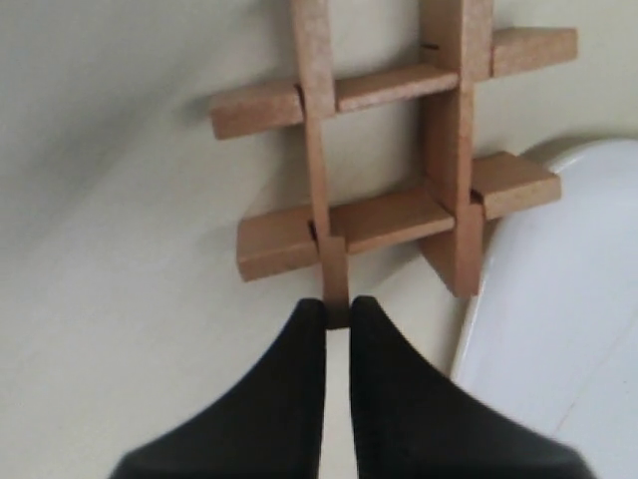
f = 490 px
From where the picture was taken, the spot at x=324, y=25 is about 9 cm away.
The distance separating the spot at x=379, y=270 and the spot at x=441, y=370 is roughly 4 cm.
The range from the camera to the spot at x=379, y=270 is 14 cm.
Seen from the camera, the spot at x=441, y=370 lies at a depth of 16 cm.
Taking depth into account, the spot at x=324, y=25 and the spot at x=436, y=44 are 3 cm apart.
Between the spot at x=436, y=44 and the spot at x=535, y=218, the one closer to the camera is the spot at x=436, y=44.
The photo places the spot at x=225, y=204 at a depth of 13 cm.
